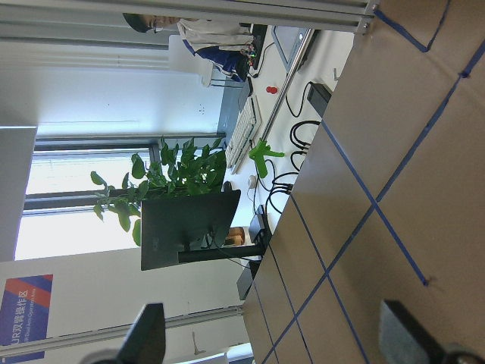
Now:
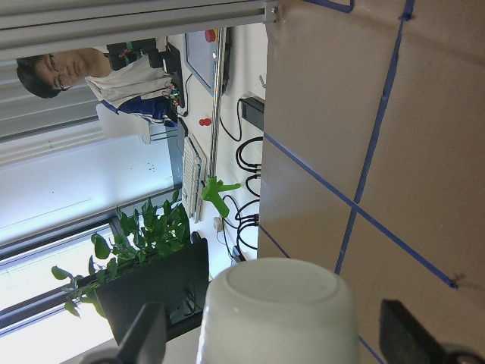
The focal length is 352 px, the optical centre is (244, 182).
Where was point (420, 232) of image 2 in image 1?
[416, 238]
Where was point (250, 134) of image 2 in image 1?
[309, 116]
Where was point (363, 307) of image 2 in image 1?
[353, 283]
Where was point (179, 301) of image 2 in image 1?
[201, 234]
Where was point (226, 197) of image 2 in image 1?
[268, 161]
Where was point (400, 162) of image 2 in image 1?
[421, 182]
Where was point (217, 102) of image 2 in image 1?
[290, 78]
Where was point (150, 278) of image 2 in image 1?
[186, 207]
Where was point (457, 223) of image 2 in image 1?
[445, 240]
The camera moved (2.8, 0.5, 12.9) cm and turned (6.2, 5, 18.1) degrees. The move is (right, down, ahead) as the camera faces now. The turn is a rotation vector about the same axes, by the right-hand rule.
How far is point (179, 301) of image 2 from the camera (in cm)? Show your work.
Match in image 1: (201, 234)
Lens distortion: small
With the camera's turn undone = (201, 234) rotated by (-6.2, -5, -18.1) degrees = (194, 290)
Parallax in x = 194 − 179 = 15 px
Pixels from centre = 194 − 244 = -50 px
Depth = (focal length × move right − pixels from centre × move ahead) ÷ parallax = (352 × 2.8 − (-50) × 12.9) ÷ 15 = (985.6 − (-645)) ÷ 15 = 1630.6 ÷ 15 = 108.7 cm
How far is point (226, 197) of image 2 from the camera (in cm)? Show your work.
Match in image 1: (268, 161)
Lens distortion: small
With the camera's turn undone = (268, 161) rotated by (-6.2, -5, -18.1) degrees = (236, 197)
Parallax in x = 236 − 226 = 10 px
Pixels from centre = 236 − 244 = -8 px
Depth = (focal length × move right − pixels from centre × move ahead) ÷ parallax = (352 × 2.8 − (-8) × 12.9) ÷ 10 = (985.6 − (-103.2)) ÷ 10 = 1088.8 ÷ 10 = 108.9 cm
